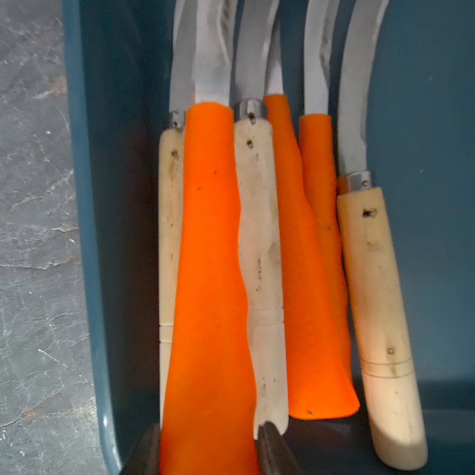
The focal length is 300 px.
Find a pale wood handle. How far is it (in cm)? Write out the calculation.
Location: (367, 242)
Edges: (358, 191), (404, 469)
Size in pixels = sqrt((404 - 358)^2 + (469 - 191)^2) = 282 px
Physical size ≈ 12.6 cm
Depth = focal length * physical size / size in pixels = 300 * 12.6 / 282 = 13.4 cm
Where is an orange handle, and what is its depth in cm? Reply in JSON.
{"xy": [209, 465], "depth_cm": 7.6}
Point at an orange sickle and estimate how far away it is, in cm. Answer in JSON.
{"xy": [317, 131], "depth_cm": 14.8}
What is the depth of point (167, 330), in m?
0.12
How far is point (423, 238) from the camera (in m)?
0.16
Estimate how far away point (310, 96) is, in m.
0.15
